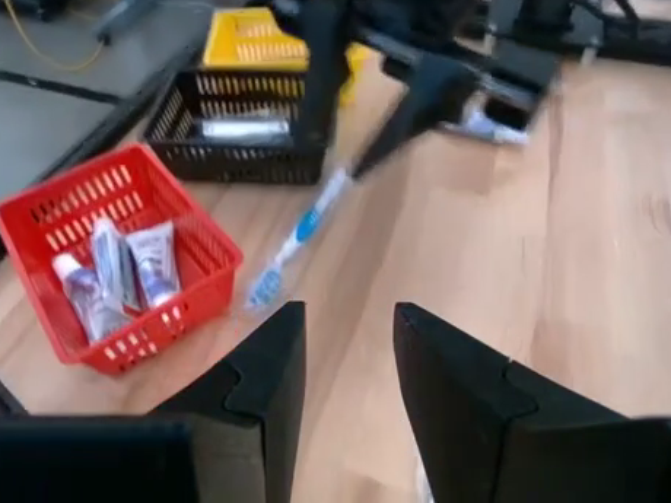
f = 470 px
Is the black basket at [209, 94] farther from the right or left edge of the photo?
Right.
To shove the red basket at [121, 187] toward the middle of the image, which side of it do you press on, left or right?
Left.
